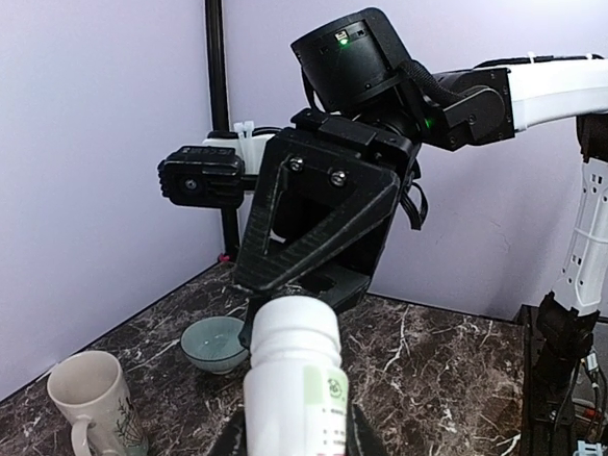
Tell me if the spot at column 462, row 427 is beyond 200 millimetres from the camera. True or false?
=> True
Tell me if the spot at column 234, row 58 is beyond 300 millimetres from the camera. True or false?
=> True
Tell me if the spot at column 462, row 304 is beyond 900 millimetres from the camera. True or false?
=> False
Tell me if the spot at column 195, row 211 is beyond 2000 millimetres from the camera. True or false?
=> False
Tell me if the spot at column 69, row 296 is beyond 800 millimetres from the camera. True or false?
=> False
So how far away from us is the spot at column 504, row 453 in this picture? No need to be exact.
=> About 34 centimetres.
